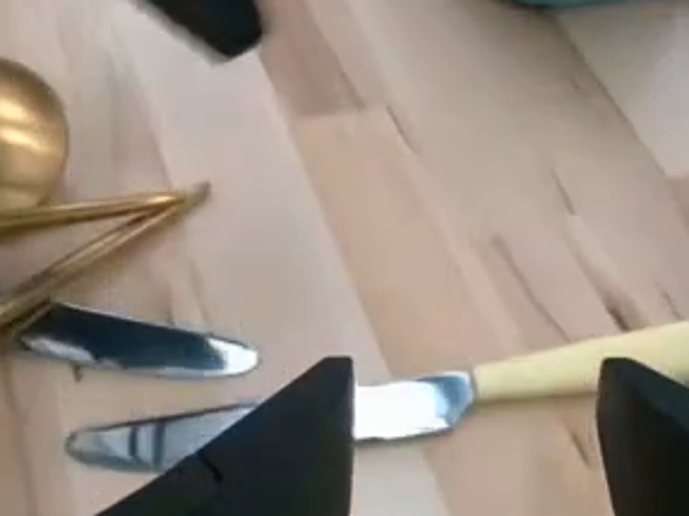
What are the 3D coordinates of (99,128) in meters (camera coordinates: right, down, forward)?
(-0.080, -0.043, 0.263)

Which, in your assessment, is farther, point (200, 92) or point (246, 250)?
point (200, 92)

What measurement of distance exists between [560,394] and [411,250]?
0.213 ft

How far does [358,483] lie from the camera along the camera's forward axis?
20.7 centimetres

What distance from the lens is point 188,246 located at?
24.2 centimetres

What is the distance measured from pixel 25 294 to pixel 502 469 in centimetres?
14.1

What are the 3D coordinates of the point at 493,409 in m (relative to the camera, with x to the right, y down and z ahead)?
(0.044, 0.044, 0.224)

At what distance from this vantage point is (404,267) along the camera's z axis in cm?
24.8

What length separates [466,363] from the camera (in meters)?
0.231

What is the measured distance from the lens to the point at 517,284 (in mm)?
249

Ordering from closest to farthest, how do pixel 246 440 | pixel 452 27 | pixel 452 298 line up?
pixel 246 440 < pixel 452 298 < pixel 452 27

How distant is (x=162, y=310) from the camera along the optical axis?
0.750 ft

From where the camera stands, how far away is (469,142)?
282 millimetres

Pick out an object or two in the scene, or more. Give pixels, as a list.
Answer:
- knife (637, 356)

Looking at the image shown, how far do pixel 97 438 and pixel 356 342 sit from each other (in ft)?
0.245

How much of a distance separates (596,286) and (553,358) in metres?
0.034

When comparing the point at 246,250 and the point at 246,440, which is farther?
the point at 246,250

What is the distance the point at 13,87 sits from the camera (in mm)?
230
